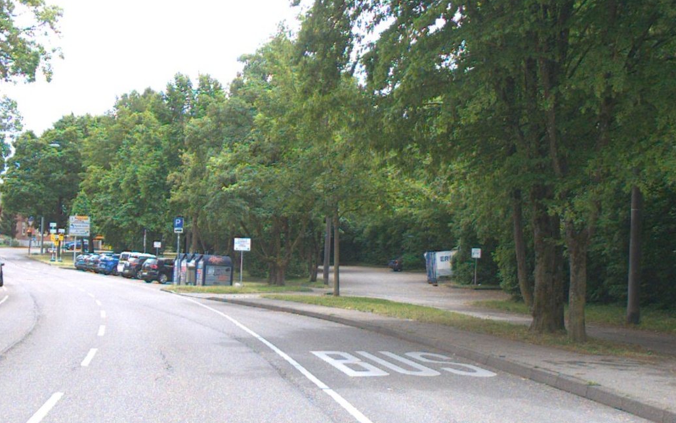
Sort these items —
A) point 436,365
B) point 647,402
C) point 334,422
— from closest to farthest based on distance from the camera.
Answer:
point 334,422
point 647,402
point 436,365

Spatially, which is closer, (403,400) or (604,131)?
(403,400)

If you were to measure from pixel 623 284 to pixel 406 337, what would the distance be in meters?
15.3

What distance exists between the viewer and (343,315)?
27074mm

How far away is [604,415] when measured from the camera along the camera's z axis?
1118cm

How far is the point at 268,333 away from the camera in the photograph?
22868 millimetres

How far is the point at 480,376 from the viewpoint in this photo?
14.9 metres

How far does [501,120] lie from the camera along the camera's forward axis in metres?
22.8

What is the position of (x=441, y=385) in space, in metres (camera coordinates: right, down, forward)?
(1.31, 2.11, 13.56)

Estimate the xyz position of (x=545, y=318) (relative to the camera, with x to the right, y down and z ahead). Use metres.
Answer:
(4.34, 2.15, 22.79)

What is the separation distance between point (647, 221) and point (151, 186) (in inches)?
1664

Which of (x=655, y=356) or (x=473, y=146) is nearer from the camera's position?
(x=655, y=356)

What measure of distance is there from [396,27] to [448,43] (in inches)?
57.8

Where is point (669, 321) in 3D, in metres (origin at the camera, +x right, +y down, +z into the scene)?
(8.72, 2.79, 28.87)

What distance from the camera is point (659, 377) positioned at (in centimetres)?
1405

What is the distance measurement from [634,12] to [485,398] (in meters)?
10.5

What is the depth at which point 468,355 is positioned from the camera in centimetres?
1794

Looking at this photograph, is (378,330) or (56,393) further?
(378,330)

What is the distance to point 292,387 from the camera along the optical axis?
13.3 meters

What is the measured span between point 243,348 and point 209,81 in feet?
181

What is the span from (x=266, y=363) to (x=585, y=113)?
8.98m

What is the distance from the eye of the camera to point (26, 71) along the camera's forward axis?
37.9 meters

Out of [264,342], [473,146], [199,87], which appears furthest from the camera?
[199,87]
